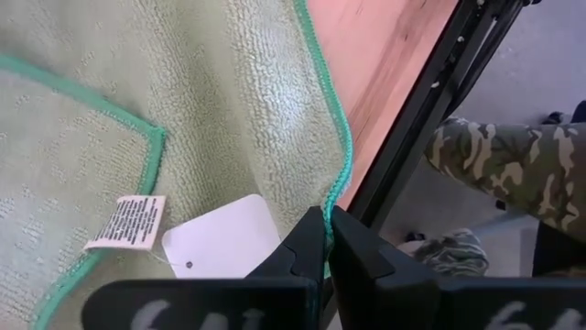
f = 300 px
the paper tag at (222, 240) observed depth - 5.6 inches
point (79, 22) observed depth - 5.5 inches
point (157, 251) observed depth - 5.5 inches
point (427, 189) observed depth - 34.3 inches
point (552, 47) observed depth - 34.8 inches
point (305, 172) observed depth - 5.3 inches
